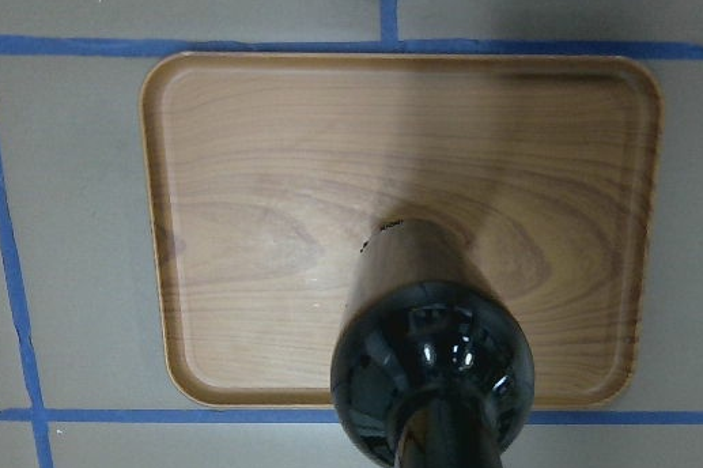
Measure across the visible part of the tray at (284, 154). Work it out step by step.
Real size ≈ 31.2 cm
Edges: (153, 229), (647, 232)
Size in pixels = sqrt((647 - 153)^2 + (232 - 229)^2) = 494 px
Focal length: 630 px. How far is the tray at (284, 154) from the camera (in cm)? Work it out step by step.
Depth = focal length * real size / size in pixels = 630 * 31.2 / 494 = 39.8 cm
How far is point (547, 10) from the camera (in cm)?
36.4
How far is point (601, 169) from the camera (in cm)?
38.9
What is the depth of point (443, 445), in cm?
15.9
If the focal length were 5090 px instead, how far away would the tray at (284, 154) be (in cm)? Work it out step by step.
Depth = focal length * real size / size in pixels = 5090 * 31.2 / 494 = 321.5 cm
